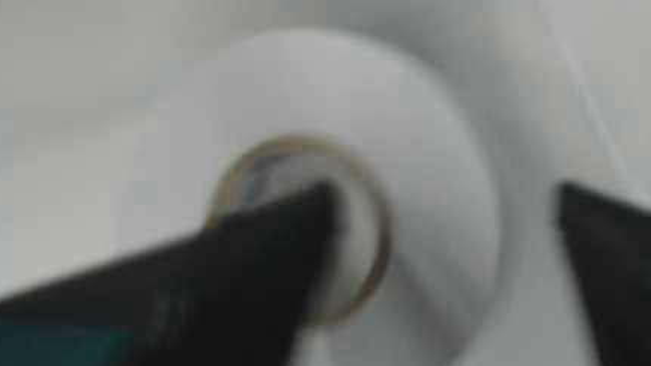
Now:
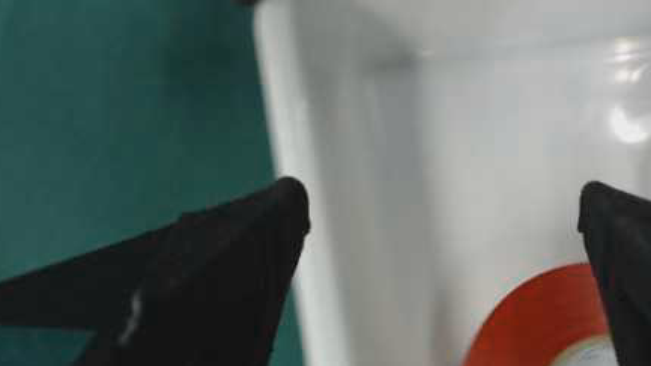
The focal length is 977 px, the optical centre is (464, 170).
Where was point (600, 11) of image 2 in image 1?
[115, 71]
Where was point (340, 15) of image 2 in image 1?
out of view
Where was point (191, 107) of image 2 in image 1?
out of view
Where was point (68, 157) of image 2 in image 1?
out of view
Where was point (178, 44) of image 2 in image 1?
out of view
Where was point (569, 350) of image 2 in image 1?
out of view
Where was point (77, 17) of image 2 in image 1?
out of view
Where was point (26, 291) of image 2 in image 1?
on the gripper
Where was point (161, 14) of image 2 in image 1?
out of view
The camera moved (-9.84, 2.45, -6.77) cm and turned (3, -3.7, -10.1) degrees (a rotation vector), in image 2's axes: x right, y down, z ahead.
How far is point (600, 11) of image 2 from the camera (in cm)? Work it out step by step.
Same point in image 1: (115, 71)
Lens distortion: small
Without the rotation = (115, 71) rotated by (-3, 3.7, 10.1) degrees = (204, 71)
Disparity in x = 204 − 600 = -396 px
Pixels from centre = 204 − 464 = -260 px
Depth = (focal length × move right − pixels from centre × move ahead) ÷ disparity = (977 × (-9.84) − (-260) × (-6.77)) ÷ (-396) = (-9613.68 − 1760.2) ÷ (-396) = -11373.88 ÷ (-396) = 28.7 cm
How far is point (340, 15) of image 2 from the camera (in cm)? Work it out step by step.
Same point in image 1: out of view, so can't triangulate
Depth by eye ≈ 26.6 cm
